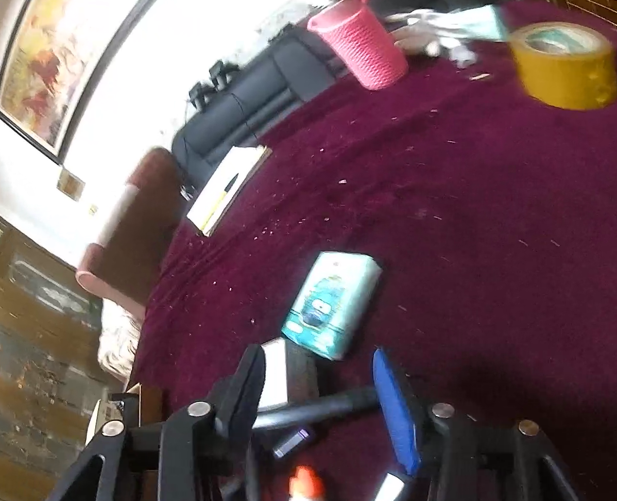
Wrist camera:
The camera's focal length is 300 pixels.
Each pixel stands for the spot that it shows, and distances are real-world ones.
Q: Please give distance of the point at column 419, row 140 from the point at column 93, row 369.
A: 337.3 centimetres or so.
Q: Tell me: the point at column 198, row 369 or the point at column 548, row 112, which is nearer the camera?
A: Pretty sure it's the point at column 548, row 112.
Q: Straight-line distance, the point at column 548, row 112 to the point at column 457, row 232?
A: Estimated: 15.5 centimetres.
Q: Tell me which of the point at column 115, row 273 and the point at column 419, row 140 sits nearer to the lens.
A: Going with the point at column 419, row 140.
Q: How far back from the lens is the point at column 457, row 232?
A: The camera is 19.1 centimetres from the point at column 457, row 232.
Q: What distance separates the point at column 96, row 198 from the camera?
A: Approximately 202.1 centimetres.
